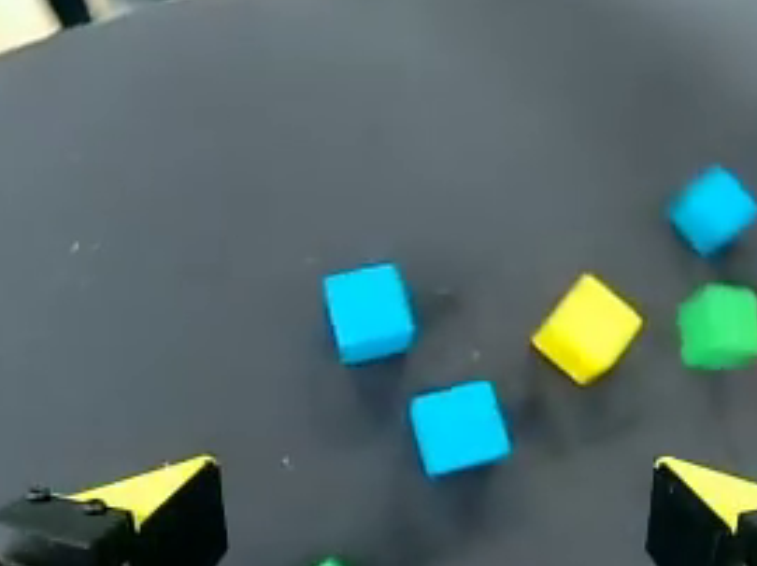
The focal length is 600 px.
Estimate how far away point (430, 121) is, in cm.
31.5
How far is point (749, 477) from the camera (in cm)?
25.5
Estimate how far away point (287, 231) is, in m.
0.28
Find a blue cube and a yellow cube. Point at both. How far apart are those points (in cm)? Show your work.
Blue cube: pixel (368, 301), depth ≈ 23.6 cm
Yellow cube: pixel (592, 323), depth ≈ 24.7 cm
Difference in the image plane ≈ 9.3 cm
Depth difference = 24.7 - 23.6 = 1.1 cm
Distance = sqrt(difference in the image plane^2 + depth difference^2) = sqrt(9.3^2 + 1.1^2) = 9.4 cm
